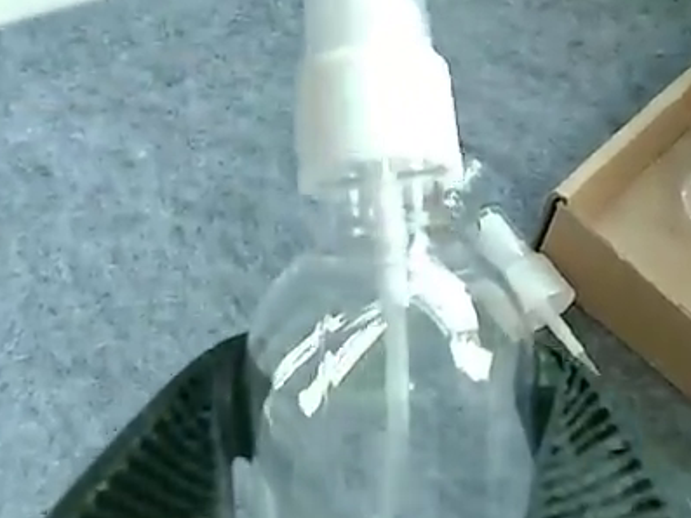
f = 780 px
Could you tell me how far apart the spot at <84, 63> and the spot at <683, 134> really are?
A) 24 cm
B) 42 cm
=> A
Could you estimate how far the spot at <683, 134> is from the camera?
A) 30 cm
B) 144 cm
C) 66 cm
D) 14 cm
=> A
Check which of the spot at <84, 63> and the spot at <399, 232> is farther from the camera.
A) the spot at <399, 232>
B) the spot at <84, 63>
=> B
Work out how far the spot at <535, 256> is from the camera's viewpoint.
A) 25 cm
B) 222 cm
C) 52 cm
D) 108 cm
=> A
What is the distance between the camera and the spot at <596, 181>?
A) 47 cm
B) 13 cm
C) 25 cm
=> C
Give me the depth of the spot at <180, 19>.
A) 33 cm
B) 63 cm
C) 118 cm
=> A
